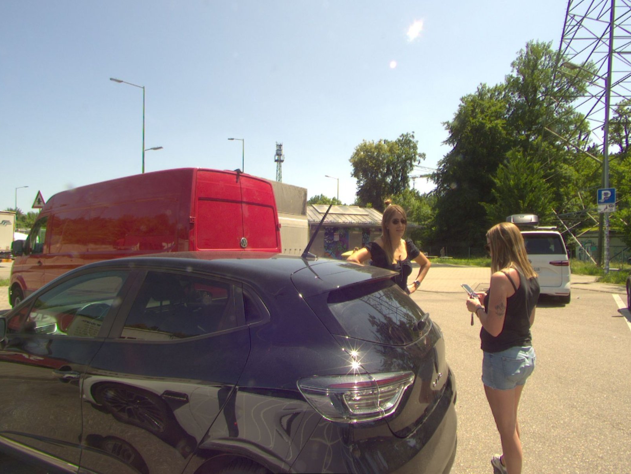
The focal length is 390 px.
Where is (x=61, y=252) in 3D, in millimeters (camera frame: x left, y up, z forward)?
(4502, -266, 6764)

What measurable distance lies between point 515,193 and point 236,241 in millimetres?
31569

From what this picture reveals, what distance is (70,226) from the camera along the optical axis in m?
6.70

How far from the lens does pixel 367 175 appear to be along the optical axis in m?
63.5

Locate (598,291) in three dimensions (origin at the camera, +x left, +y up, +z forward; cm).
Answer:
(-938, -173, 1300)

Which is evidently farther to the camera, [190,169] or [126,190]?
[126,190]

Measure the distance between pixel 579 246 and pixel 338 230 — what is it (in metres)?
26.4

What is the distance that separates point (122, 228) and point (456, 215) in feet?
166

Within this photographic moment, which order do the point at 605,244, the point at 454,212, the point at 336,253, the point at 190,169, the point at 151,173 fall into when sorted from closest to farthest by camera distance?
the point at 190,169, the point at 151,173, the point at 336,253, the point at 605,244, the point at 454,212

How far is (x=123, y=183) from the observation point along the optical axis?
19.3 ft

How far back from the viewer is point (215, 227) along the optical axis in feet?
16.9

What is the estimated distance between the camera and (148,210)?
5372 millimetres

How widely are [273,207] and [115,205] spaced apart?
241 centimetres

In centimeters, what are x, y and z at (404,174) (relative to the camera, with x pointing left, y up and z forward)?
(-1464, 992, 6439)

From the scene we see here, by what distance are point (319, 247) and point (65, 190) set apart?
22716 mm

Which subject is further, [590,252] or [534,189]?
[590,252]

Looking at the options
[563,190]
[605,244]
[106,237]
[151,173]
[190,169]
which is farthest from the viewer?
[563,190]

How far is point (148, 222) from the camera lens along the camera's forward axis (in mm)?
5333

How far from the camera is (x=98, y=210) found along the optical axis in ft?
20.3

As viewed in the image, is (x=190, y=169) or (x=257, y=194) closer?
(x=190, y=169)

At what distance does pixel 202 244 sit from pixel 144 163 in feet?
82.1

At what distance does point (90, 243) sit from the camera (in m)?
6.21

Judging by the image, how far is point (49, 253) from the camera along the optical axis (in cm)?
704
